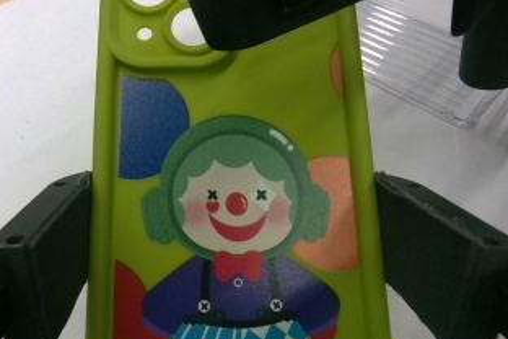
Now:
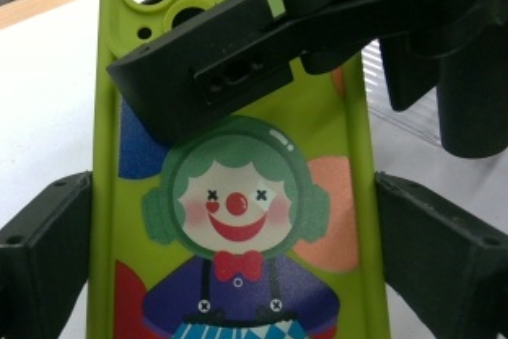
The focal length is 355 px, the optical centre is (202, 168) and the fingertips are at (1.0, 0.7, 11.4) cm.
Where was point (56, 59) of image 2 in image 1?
[62, 34]
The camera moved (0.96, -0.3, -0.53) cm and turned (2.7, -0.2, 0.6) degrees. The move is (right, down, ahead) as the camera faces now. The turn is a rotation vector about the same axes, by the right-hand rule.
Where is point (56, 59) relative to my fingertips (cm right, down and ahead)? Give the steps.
Same point in image 1: (62, 34)
Lens distortion: small
Without the rotation = (62, 34) rotated by (-2.7, 0.2, -0.6) degrees = (64, 54)
Parallax in x = 64 − 56 = 8 px, too small to triangulate
Estimated depth ≈ 30.7 cm
Right of the camera = (x − centre x) × depth ÷ focal length = (56 − 202) × 30.7 ÷ 355 = -12.6 cm
Down from the camera = (y − centre y) × depth ÷ focal length = (59 − 168) × 30.7 ÷ 355 = -9.4 cm
From the fingertips = (right, down, depth) − fingertips = (-12.6, -9.4, 30.7) − (1.0, 0.7, 11.4) = (-13.6, -10.1, 19.3) cm
Would the fingertips close on that exact spot? no
